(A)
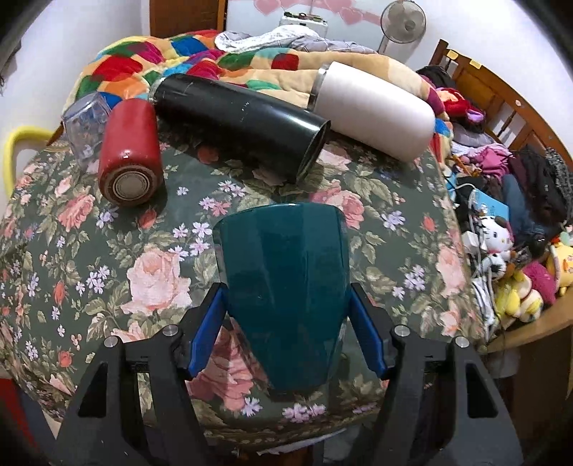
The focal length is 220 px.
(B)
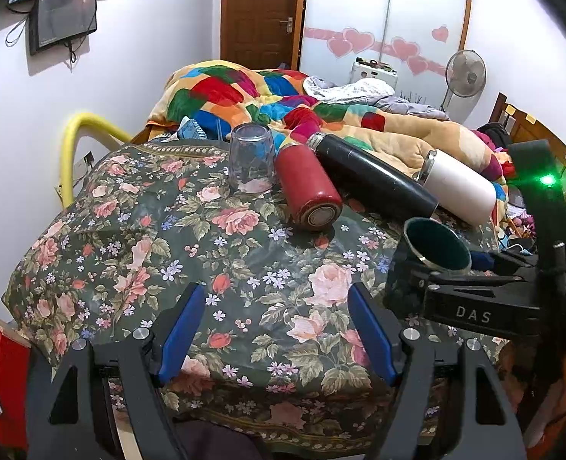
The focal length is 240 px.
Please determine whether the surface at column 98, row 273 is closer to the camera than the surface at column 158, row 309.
no
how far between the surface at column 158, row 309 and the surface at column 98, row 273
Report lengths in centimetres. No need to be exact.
16
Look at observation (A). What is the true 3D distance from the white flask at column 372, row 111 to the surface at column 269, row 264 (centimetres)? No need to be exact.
20
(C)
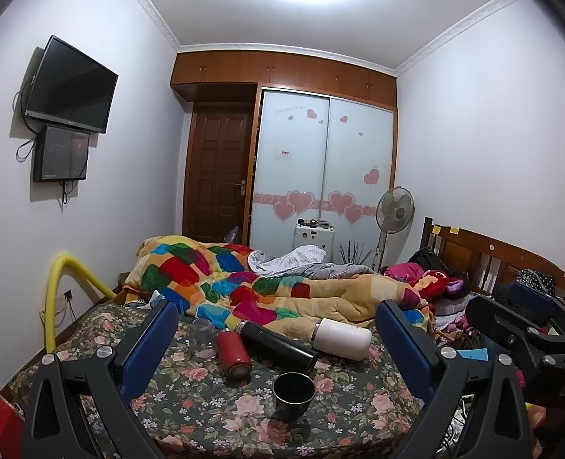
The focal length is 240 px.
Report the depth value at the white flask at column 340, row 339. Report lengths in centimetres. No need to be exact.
50
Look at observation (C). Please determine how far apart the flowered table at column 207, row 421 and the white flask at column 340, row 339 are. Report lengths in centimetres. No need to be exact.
35
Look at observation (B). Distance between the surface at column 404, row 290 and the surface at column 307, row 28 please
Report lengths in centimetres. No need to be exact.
221
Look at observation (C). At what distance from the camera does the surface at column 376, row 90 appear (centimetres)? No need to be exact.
221
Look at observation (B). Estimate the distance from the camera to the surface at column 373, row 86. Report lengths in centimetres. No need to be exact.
85
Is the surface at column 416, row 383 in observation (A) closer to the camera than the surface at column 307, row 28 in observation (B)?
yes
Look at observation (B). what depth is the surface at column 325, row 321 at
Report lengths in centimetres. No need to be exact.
22
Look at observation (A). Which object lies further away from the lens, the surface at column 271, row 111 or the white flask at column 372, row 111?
white flask at column 372, row 111
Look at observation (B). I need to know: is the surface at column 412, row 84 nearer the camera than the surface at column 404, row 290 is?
no
